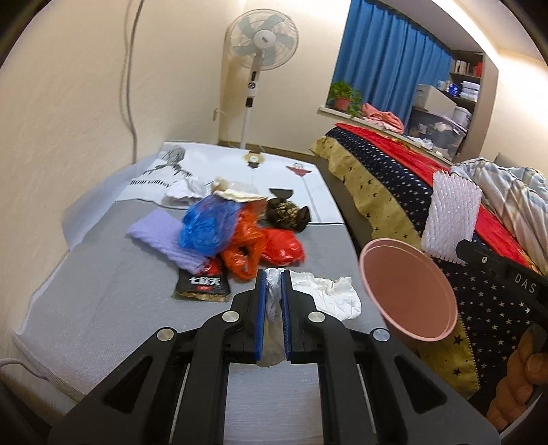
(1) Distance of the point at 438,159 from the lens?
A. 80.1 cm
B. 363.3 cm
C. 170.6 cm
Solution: C
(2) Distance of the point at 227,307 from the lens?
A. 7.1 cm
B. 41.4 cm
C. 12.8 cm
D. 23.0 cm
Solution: D
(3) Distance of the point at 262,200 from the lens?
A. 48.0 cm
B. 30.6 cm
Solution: B
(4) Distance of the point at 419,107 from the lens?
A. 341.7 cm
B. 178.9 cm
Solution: B
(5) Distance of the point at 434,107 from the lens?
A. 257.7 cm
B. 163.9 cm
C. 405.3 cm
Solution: B
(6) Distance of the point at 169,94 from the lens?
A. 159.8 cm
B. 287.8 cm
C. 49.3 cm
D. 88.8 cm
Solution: C
